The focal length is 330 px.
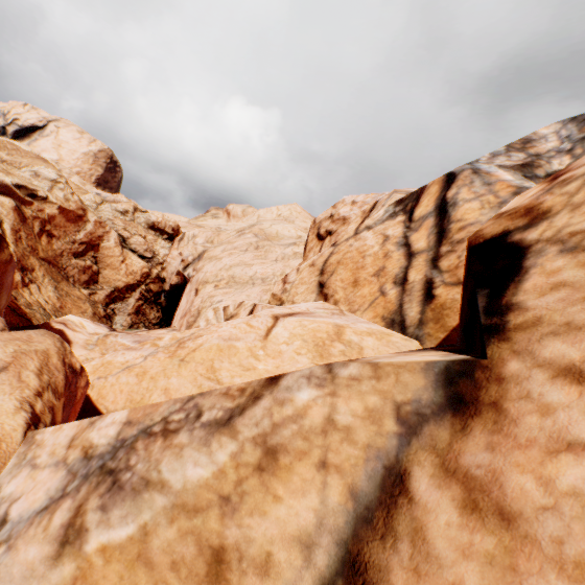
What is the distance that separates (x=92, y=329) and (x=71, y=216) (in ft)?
31.7

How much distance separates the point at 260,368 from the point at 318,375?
19.3 ft

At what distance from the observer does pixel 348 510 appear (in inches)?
117

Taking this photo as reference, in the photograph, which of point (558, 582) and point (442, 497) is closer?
point (558, 582)

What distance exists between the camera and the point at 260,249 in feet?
74.0

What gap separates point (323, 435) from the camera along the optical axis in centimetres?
342

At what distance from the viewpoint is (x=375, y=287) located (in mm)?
11835

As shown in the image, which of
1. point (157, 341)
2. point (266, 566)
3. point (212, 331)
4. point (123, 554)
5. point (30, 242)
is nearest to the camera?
point (266, 566)

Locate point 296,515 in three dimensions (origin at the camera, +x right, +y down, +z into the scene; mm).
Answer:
(33, 2133, 3095)

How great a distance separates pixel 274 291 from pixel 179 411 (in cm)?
1303

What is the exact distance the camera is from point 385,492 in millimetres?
2954

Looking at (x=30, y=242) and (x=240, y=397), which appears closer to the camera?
(x=240, y=397)

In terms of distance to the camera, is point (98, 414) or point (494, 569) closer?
point (494, 569)

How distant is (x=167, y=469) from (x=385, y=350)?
7.15 m

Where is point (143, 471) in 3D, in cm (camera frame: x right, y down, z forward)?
(-166, 200, 356)

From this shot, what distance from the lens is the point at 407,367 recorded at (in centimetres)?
347

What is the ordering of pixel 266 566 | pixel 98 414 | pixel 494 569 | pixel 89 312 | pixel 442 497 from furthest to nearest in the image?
pixel 89 312 > pixel 98 414 > pixel 266 566 > pixel 442 497 > pixel 494 569

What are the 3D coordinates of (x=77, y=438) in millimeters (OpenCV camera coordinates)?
(-3132, 2129, 4640)

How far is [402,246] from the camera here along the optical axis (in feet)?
39.6

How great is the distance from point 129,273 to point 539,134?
25.3 m

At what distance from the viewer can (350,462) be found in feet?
10.4

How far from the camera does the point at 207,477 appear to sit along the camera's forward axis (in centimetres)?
342

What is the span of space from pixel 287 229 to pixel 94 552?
22991 mm
